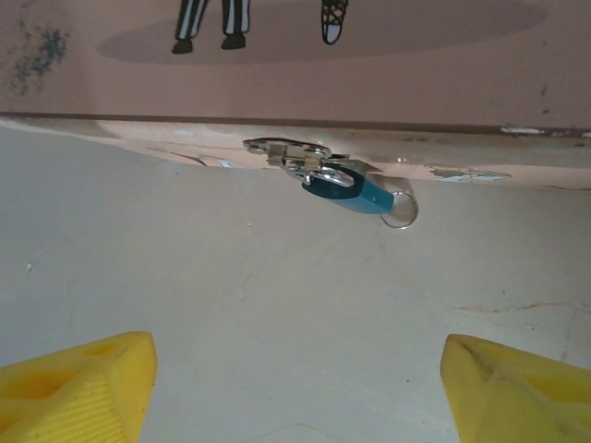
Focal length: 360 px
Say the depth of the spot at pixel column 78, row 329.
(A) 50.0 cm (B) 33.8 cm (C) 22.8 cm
C

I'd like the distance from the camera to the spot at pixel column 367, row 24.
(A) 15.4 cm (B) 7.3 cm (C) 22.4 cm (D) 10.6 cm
B

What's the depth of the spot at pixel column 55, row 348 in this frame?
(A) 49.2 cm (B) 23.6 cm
B

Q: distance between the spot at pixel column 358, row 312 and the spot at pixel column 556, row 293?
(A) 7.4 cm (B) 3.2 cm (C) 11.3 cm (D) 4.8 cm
A

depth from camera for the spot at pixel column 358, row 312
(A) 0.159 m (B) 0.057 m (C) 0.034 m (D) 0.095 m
A

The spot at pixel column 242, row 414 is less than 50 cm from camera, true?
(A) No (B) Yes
B

